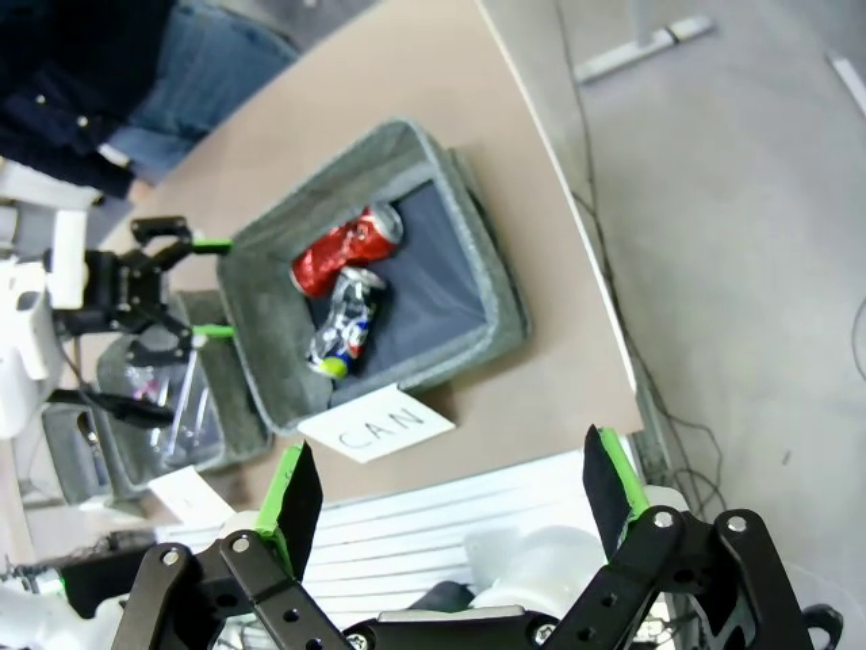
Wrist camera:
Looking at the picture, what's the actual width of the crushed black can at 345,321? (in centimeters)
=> 5 cm
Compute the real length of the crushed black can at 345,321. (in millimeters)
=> My estimate is 118 mm.
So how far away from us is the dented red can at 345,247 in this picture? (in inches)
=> It's 20 in away.
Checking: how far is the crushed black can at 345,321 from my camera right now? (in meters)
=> Estimated at 0.50 m.
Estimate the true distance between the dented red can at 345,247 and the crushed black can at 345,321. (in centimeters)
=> Around 8 cm, point to point.
